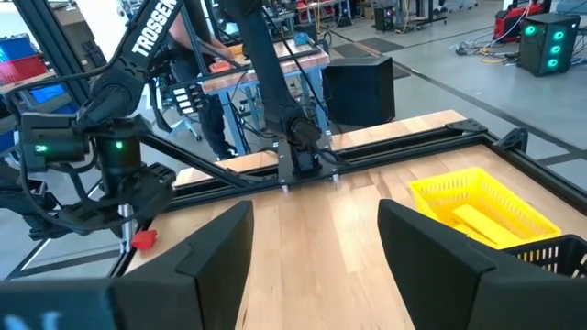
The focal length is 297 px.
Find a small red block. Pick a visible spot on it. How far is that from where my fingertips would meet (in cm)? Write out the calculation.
Where the fingertips would meet: pixel (321, 213), depth ~ 10.9 cm
Small red block: pixel (145, 239), depth ~ 54.6 cm
Ahead = object depth - fingertip depth = 54.6 - 10.9 = 43.7 cm
Right of the fingertips ~ -28.4 cm
Down from the fingertips ~ 12.5 cm
Total distance = sqrt(ahead**2 + right**2 + down**2) = sqrt(43.7**2 + (-28.4)**2 + 12.5**2) = 53.6 cm
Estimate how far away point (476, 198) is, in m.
0.451
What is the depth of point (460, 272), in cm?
6.4
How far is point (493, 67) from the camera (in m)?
3.238
